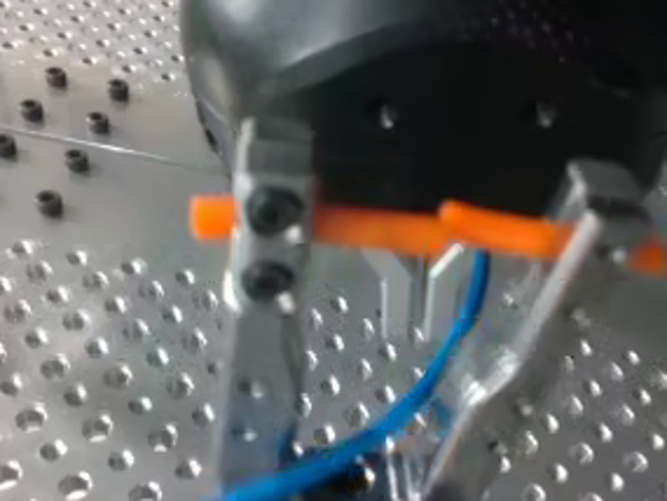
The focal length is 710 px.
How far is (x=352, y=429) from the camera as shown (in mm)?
235

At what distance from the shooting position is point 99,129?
1.087 feet

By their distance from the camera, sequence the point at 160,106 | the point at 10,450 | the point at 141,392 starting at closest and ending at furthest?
1. the point at 10,450
2. the point at 141,392
3. the point at 160,106

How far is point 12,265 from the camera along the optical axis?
26.5 centimetres

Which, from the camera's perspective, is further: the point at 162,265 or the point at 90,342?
the point at 162,265

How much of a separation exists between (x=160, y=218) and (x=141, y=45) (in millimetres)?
143

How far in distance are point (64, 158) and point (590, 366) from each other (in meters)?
0.236

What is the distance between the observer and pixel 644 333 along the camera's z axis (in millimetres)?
293

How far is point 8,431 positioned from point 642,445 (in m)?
0.211

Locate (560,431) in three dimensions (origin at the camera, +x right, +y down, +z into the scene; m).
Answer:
(0.081, 0.064, 0.248)

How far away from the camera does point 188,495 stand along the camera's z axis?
0.209 meters

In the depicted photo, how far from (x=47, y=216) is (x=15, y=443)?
103 mm

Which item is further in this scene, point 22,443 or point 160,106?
point 160,106

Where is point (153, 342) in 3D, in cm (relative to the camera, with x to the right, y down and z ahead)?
(-6.2, 3.2, 24.9)

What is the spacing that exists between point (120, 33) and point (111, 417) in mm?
250

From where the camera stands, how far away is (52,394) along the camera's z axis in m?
0.227

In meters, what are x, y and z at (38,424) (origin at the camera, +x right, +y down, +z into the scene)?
(-0.089, 0.053, 0.219)

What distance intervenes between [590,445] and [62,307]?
192 millimetres

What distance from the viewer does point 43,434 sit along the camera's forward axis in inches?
8.53

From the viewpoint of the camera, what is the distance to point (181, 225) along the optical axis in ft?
0.969

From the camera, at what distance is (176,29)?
415 millimetres

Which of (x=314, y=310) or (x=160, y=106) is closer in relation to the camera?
(x=314, y=310)

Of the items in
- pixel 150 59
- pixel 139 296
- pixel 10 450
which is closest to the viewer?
pixel 10 450
